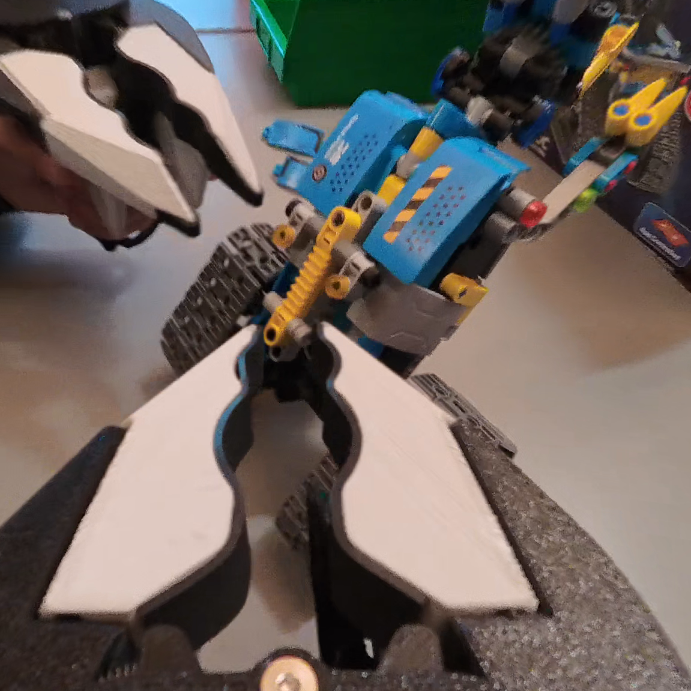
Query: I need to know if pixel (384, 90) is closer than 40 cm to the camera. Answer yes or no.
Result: no
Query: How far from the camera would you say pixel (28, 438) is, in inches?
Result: roughly 9.1 in
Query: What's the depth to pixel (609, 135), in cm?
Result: roughly 18.5 cm
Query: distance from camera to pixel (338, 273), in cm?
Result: roughly 17.2 cm
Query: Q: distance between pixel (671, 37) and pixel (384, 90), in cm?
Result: roughly 25.9 cm
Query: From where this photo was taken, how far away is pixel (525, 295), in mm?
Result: roughly 365 mm
